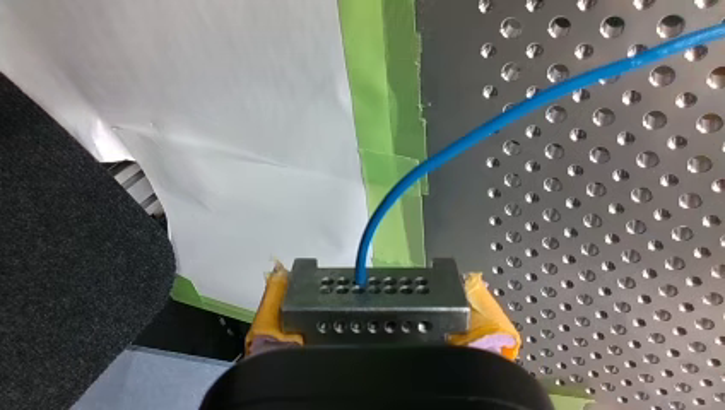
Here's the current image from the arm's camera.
i need the depth for the surface at (24, 243)
Answer:
0.436 m
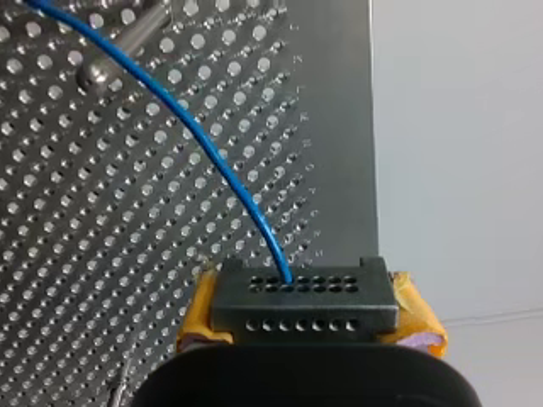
i need the depth for the black connector block at (306, 297)
Answer:
0.113 m
